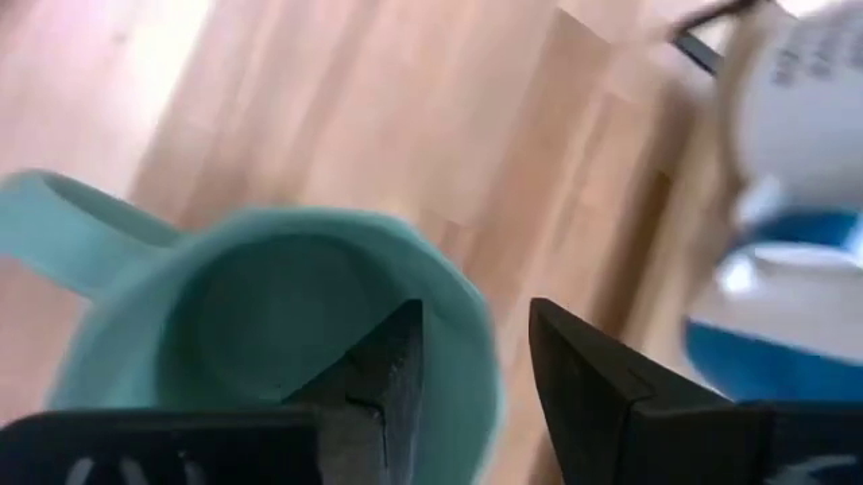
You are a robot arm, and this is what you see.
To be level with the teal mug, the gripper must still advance 4 cm.
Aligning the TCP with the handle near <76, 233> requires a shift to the left.
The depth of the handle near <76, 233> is 9 cm.
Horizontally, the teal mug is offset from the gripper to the left.
